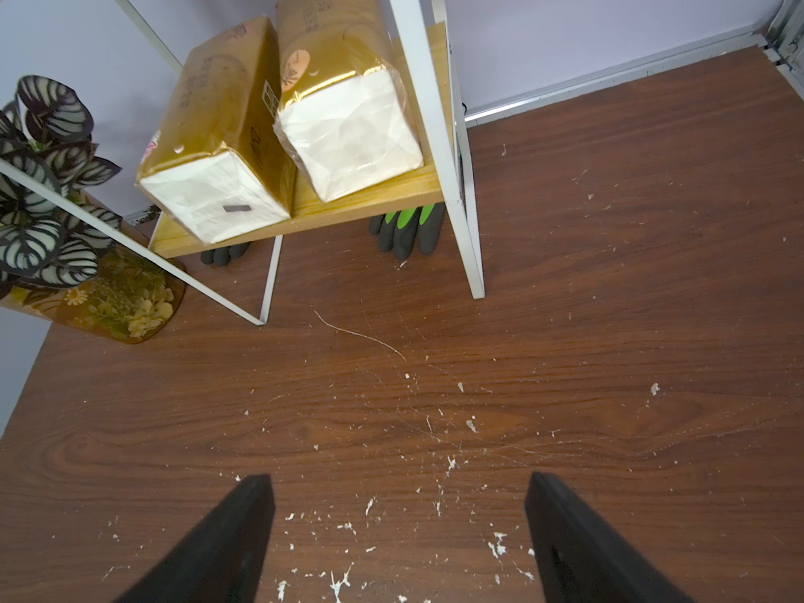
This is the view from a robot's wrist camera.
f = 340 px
[request] Left or right of the gripper: the white shelf leg at pixel 442,143?
[reply] right
[request] How far should I advance the hand so its fingertips are level with the white shelf leg at pixel 442,143? In inches, please.
[reply] 6.5
[request] In the wrist cam view, is the white shelf leg at pixel 442,143 up or down from where the gripper points, and by how much? In inches, please. Count down as positive.
[reply] -3.0
